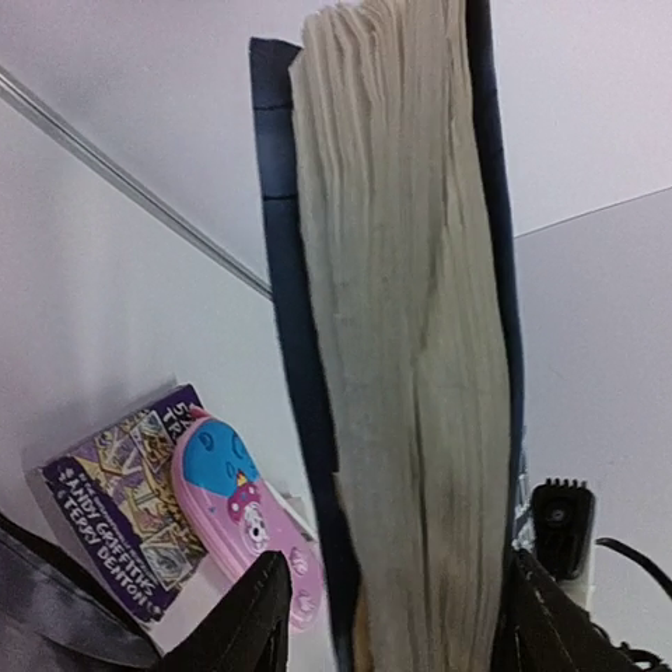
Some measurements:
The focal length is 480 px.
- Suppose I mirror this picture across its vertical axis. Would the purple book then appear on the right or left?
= right
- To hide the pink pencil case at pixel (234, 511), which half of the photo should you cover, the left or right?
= left
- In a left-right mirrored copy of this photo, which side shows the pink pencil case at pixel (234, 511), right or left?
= right
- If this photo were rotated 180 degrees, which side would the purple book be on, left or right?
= right
